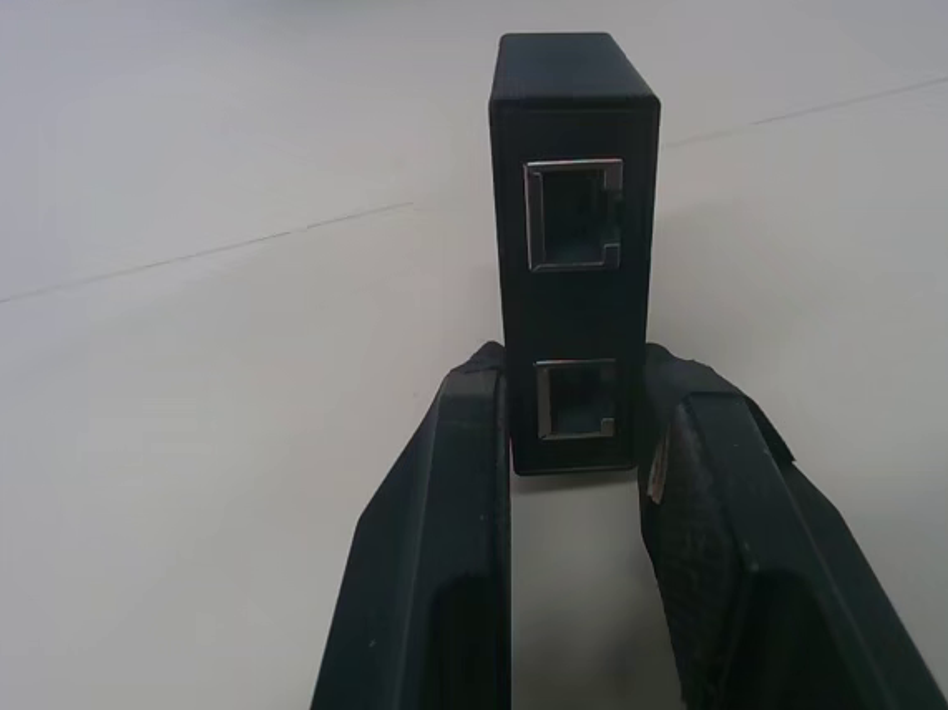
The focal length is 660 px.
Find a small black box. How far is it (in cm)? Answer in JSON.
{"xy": [573, 111], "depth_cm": 7.5}
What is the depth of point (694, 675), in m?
0.069
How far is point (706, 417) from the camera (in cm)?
7.1
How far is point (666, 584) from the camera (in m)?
0.076
